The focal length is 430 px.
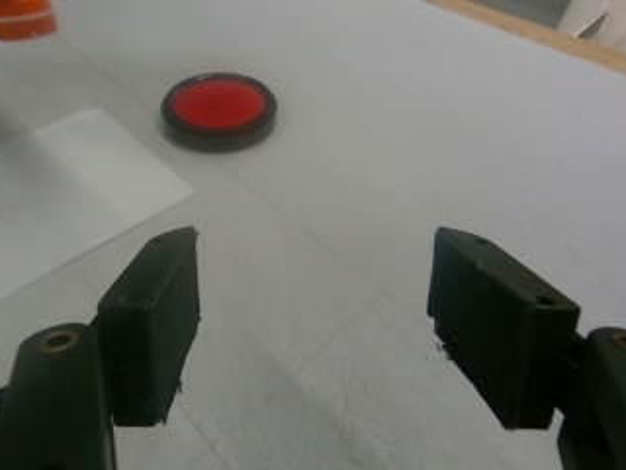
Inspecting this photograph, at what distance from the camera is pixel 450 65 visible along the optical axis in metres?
0.33

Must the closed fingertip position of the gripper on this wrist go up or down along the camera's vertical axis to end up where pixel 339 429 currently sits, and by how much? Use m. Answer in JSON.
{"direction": "down", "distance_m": 0.058}

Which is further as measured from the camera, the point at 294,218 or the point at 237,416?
the point at 294,218

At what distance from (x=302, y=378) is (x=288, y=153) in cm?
13.1

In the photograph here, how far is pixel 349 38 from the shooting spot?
0.35 m

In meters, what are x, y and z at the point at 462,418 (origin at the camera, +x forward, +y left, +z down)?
(0.153, -0.052, 0.064)

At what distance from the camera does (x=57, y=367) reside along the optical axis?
0.06 m

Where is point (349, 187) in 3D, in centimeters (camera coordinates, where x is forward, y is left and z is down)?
(22.7, -1.9, -2.5)

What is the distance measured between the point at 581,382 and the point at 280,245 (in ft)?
0.46

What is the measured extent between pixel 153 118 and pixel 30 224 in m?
0.10

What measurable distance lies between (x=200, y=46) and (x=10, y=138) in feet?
0.51

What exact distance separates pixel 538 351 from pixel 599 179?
22.3cm

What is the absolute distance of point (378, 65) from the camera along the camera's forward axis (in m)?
0.32

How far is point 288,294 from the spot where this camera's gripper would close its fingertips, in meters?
0.07

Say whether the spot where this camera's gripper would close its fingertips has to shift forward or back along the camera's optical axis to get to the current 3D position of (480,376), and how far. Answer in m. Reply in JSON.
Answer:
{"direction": "back", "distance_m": 0.027}

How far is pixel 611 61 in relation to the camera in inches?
16.14

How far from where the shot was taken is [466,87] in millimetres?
310

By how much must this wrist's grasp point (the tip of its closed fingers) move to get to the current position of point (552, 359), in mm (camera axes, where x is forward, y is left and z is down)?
(-40, -40, 12)

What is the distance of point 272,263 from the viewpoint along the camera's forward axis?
0.19 m

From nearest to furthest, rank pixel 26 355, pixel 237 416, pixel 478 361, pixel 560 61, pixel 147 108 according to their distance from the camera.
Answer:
pixel 26 355 → pixel 478 361 → pixel 237 416 → pixel 147 108 → pixel 560 61

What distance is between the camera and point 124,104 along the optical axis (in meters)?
0.26

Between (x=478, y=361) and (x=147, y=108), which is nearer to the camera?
(x=478, y=361)

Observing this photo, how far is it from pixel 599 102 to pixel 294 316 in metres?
0.28

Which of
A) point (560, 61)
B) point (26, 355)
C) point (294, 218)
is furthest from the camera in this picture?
point (560, 61)

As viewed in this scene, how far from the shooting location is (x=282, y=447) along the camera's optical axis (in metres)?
0.14

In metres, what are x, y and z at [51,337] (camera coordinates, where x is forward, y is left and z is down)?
(0.062, 0.040, 0.016)

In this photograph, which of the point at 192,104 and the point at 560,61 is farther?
the point at 560,61
